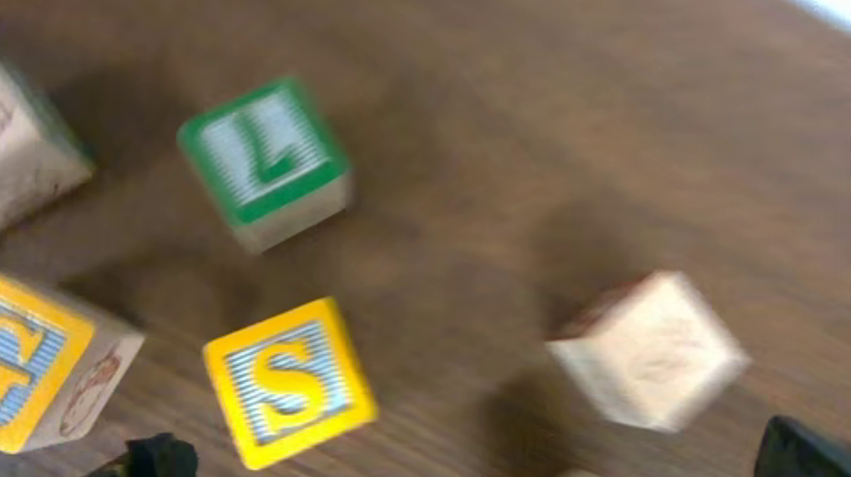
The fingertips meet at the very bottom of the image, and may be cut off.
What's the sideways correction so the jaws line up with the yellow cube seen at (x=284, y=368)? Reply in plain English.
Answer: Centering the tool tip on the yellow cube seen at (x=284, y=368) calls for a sideways translation of 1.6 inches left.
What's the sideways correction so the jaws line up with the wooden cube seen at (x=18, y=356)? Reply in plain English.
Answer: Centering the tool tip on the wooden cube seen at (x=18, y=356) calls for a sideways translation of 3.7 inches left.
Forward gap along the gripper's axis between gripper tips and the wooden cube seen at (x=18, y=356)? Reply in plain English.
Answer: In the gripper's forward direction, the gap from the tips to the wooden cube seen at (x=18, y=356) measures 1.2 inches.
